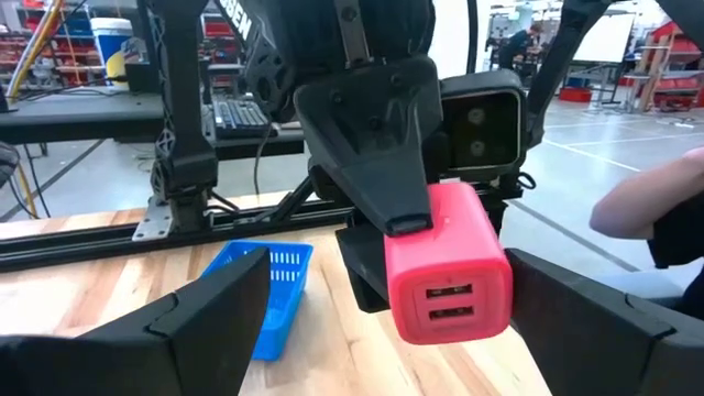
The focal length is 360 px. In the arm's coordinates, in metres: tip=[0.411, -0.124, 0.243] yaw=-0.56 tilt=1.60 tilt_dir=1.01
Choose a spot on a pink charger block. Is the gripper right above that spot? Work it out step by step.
Pink charger block: pixel (450, 264)
Spot straight below the gripper: (388, 263)
Error right in the image ≈ 0.014 m
Error up in the image ≈ -0.018 m
Image right, in the arm's axes = (cos(yaw), sin(yaw)) = (cos(-0.56), sin(-0.56)) = (0.847, -0.531)
Image up, in the arm's axes = (-sin(yaw), cos(yaw)) = (0.531, 0.847)
Move = error right × image right + error up × image up = 0.014 × (0.847, -0.531) + (-0.018) × (0.531, 0.847) = (0.002, -0.023) m
New position = tip + move = (0.411, -0.124) + (0.002, -0.023) = (0.413, -0.147) m
Distance to move = √(0.002² + (-0.023)²) = 0.023 m
Lined up (within 0.02 m)? 0.023 ≥ 0.02, so no
